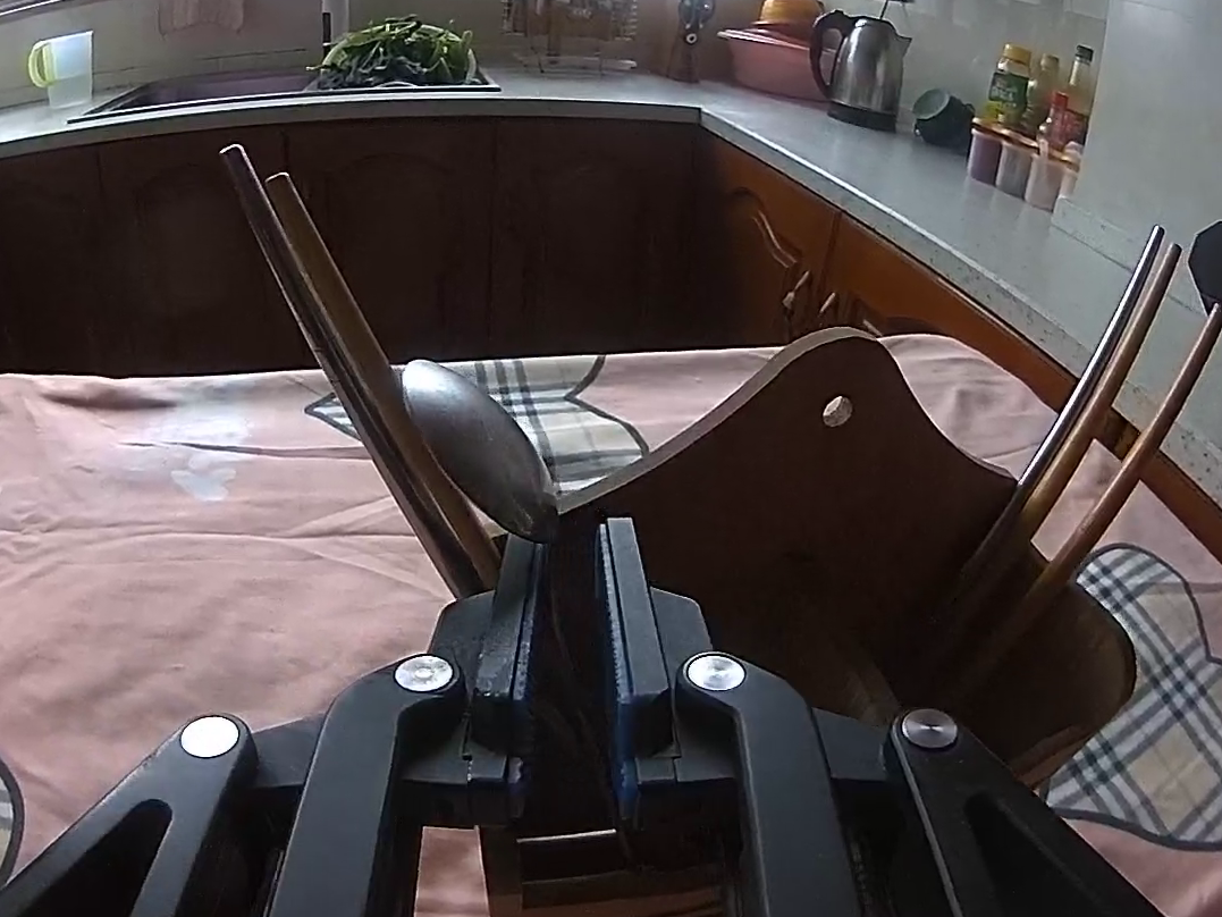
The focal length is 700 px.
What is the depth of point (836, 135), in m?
1.090
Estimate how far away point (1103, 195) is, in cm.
68.2
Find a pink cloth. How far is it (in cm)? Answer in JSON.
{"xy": [119, 549], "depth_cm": 28.3}
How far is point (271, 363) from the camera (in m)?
1.258
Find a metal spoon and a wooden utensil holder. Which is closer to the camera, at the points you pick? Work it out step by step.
Metal spoon: pixel (477, 447), depth ~ 11.2 cm
Wooden utensil holder: pixel (823, 481), depth ~ 13.6 cm
Depths: 11.2 < 13.6
Closer: metal spoon
